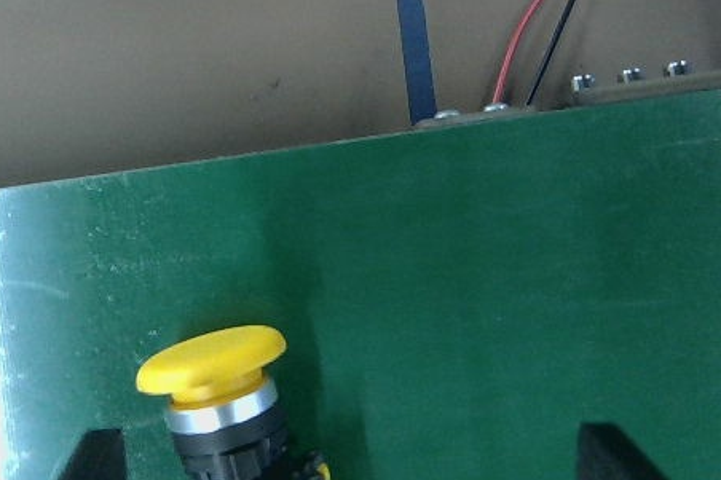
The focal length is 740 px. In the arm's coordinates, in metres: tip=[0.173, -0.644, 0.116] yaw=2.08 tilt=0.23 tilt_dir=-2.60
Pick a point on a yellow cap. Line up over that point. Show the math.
Yellow cap: at (204, 370)
Where the gripper would land: (336, 400)
Offset right in the picture ≈ -0.034 m
Offset up in the picture ≈ 0.012 m
Picture right, in the arm's axes = (cos(yaw), sin(yaw)) = (cos(2.08), sin(2.08)) = (-0.487, 0.873)
Picture up, in the arm's axes = (-sin(yaw), cos(yaw)) = (-0.873, -0.487)
Move = offset right × picture right + offset up × picture up = -0.034 × (-0.487, 0.873) + 0.012 × (-0.873, -0.487) = (0.006, -0.036) m
Goal = tip + move = (0.173, -0.644) + (0.006, -0.036) = (0.179, -0.680) m
Distance to move = √(0.006² + (-0.036)²) = 0.036 m
Lined up already (within 0.02 m)? 0.036 ≥ 0.02, so no
